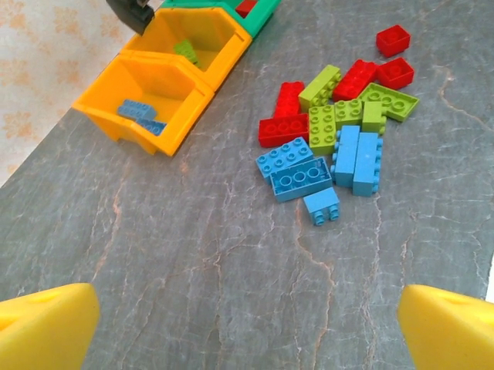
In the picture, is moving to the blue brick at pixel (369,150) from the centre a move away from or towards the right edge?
towards

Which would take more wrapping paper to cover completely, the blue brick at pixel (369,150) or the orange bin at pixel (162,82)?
the orange bin

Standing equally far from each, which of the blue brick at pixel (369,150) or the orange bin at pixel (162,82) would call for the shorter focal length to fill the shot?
the orange bin

